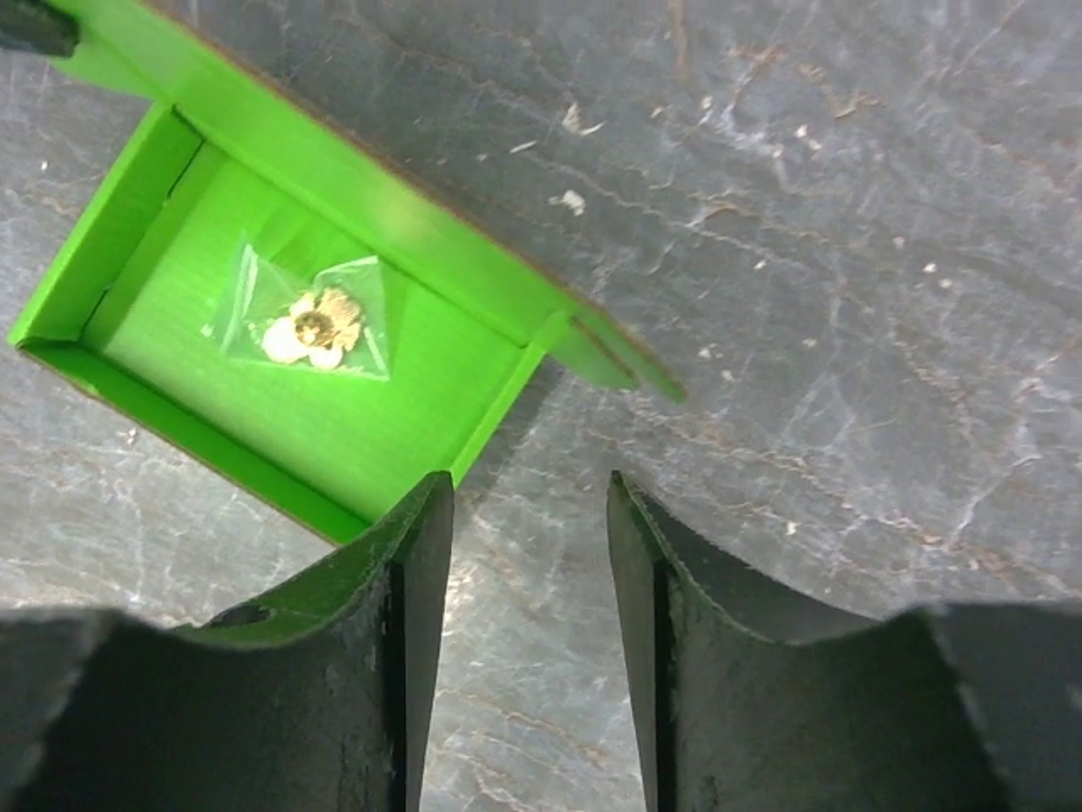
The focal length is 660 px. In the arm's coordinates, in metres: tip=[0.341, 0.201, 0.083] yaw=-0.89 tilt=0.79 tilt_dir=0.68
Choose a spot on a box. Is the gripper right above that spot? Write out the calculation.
Box: pixel (227, 168)
Spot straight below the gripper: (527, 442)
Error right in the picture ≈ -0.093 m
Error up in the picture ≈ 0.087 m
Picture right, in the arm's axes = (cos(yaw), sin(yaw)) = (cos(-0.89), sin(-0.89)) = (0.629, -0.777)
Picture up, in the arm's axes = (-sin(yaw), cos(yaw)) = (0.777, 0.629)
Move = error right × picture right + error up × picture up = -0.093 × (0.629, -0.777) + 0.087 × (0.777, 0.629) = (0.009, 0.127) m
Target = tip + move = (0.341, 0.201) + (0.009, 0.127) = (0.350, 0.328) m
Length of the move = √(0.009² + 0.127²) = 0.127 m
Lined up (within 0.02 m)? 0.127 ≥ 0.02, so no
